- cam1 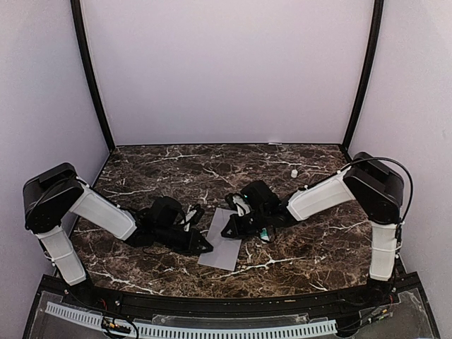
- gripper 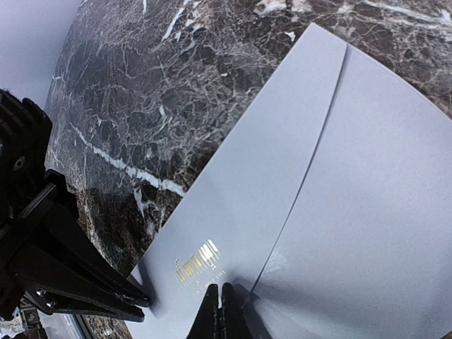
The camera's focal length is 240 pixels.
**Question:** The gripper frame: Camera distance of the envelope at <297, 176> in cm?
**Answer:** ~8.2 centimeters

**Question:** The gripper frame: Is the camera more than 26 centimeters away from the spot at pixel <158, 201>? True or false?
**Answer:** False

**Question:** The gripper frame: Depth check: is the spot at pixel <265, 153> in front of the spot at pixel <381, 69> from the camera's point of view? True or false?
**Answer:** False

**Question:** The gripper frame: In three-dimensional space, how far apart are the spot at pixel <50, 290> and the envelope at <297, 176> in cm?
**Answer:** ~13.1 centimeters

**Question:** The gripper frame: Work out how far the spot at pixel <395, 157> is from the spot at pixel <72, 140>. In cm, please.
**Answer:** ~29.4 centimeters

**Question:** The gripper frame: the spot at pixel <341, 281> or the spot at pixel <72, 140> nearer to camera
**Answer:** The spot at pixel <341, 281>

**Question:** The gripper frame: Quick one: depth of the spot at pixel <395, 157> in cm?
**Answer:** ~6.1 centimeters

